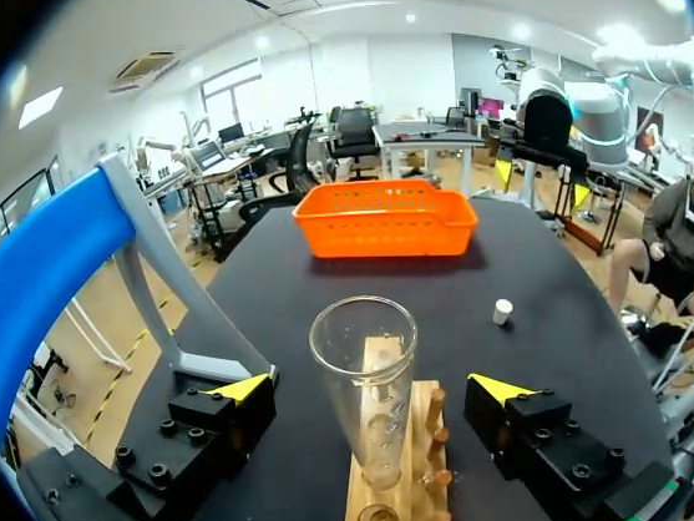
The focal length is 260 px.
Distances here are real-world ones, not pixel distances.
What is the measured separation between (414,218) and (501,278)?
0.535 ft

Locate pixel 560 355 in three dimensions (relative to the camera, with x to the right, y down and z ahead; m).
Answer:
(0.252, 0.109, 0.223)

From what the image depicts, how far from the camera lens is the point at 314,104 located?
4487 mm

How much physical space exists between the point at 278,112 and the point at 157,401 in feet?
18.402

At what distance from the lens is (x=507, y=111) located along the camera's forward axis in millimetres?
3657

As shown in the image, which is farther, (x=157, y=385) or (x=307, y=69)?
(x=307, y=69)

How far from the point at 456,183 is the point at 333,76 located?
3.212 m

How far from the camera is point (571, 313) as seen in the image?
0.881 feet

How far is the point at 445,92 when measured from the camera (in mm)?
4018

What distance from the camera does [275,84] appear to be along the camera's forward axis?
4359 mm

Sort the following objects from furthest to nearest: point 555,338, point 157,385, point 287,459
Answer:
1. point 157,385
2. point 555,338
3. point 287,459

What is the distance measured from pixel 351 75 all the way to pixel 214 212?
3.941m

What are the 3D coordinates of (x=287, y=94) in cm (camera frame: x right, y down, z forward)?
(-125.0, -334.4, 445.6)

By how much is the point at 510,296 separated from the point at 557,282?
10.6cm

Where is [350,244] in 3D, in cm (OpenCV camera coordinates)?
(0.6, -2.5, 43.1)

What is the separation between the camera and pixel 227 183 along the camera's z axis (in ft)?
10.640

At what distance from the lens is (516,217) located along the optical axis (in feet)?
1.669

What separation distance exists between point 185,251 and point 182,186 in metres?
1.056

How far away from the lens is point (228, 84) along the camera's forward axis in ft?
15.001

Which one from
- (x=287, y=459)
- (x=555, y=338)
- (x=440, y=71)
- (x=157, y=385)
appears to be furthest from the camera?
(x=440, y=71)

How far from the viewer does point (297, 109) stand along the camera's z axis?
15.064 ft

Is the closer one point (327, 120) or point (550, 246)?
point (550, 246)

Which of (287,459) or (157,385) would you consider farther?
(157,385)
